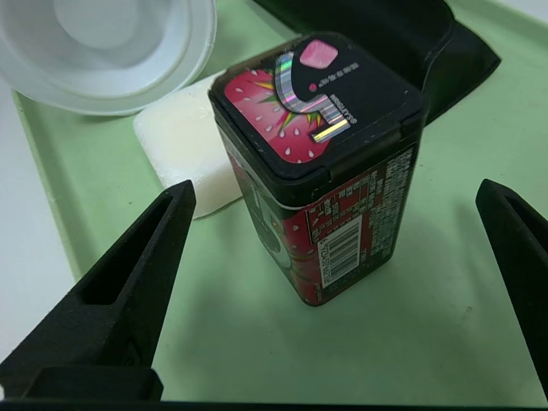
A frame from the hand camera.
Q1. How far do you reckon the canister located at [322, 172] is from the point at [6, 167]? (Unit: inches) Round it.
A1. 8 inches

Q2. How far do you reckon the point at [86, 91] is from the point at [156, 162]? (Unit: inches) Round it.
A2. 3 inches

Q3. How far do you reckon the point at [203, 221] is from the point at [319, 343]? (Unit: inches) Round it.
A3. 3 inches

